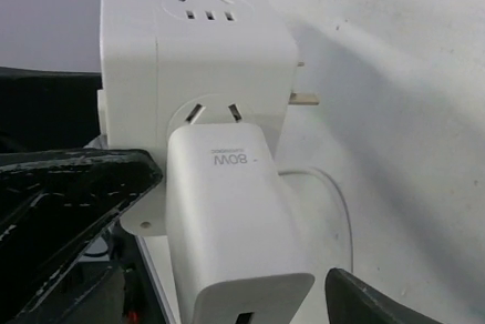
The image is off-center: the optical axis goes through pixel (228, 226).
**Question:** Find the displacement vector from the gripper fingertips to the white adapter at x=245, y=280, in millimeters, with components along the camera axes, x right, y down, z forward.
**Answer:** (5, -5, -45)

